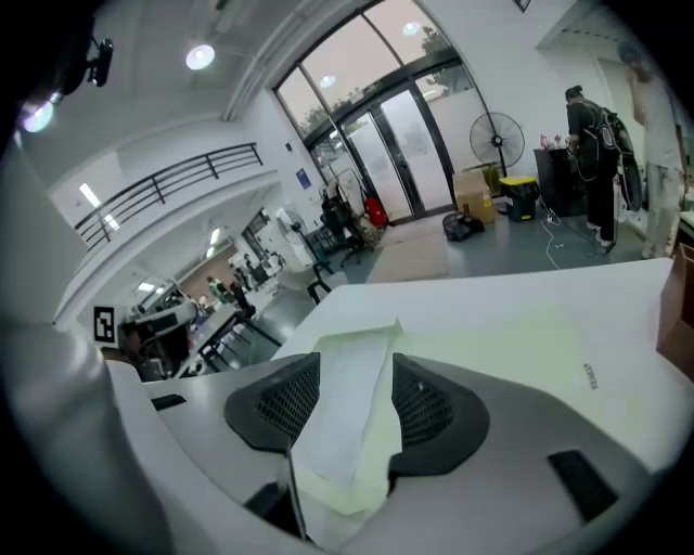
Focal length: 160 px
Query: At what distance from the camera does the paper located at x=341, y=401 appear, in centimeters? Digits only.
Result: 26.8
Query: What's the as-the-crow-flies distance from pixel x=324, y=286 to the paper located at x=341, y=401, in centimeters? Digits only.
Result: 98.2
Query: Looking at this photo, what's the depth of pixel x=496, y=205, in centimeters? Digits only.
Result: 209.5
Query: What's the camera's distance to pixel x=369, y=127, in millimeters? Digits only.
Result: 2429
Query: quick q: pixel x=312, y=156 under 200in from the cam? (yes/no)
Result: yes
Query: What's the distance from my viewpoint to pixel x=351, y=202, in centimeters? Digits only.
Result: 303.4
